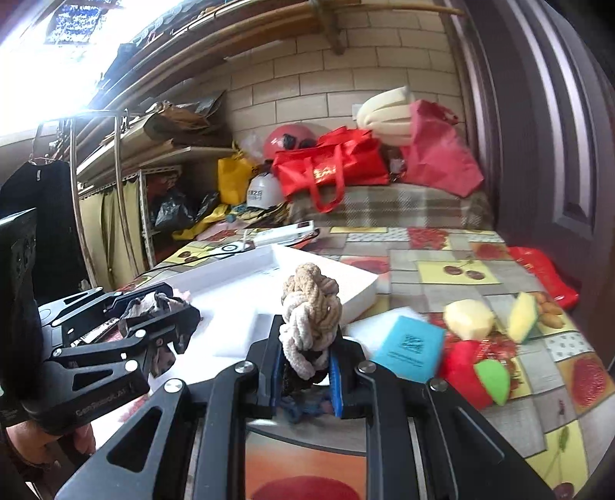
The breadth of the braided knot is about 2cm.
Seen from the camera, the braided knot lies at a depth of 9cm.
